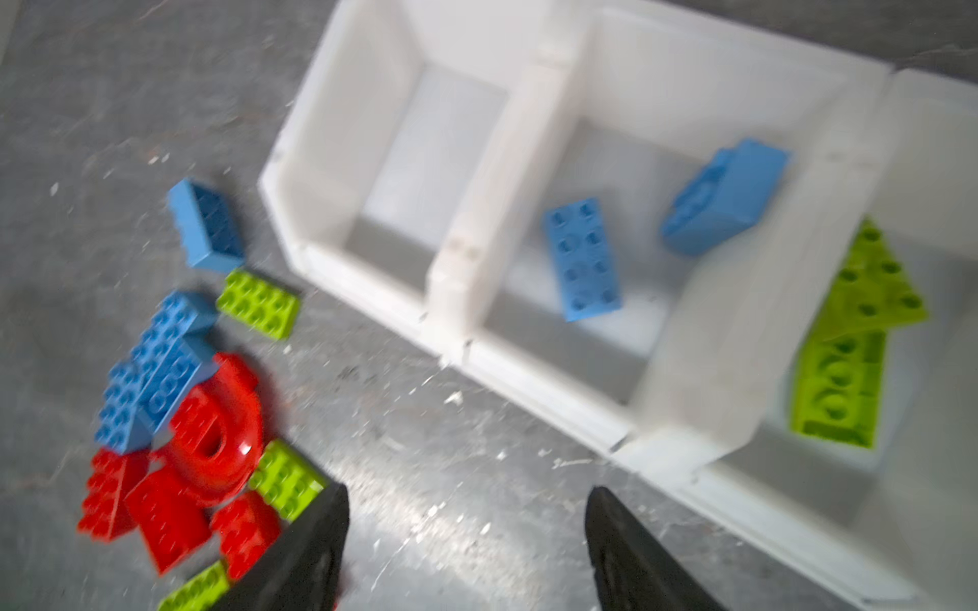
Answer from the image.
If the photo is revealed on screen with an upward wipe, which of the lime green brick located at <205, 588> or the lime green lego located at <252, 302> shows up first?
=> The lime green brick
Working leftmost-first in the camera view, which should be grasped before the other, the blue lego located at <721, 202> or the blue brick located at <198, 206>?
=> The blue brick
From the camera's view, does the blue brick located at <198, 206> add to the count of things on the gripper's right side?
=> No
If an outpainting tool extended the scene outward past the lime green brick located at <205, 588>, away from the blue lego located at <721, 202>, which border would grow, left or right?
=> Left
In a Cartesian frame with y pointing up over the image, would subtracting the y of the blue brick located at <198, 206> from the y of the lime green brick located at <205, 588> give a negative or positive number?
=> Negative
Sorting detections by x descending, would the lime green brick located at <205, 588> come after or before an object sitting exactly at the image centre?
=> After
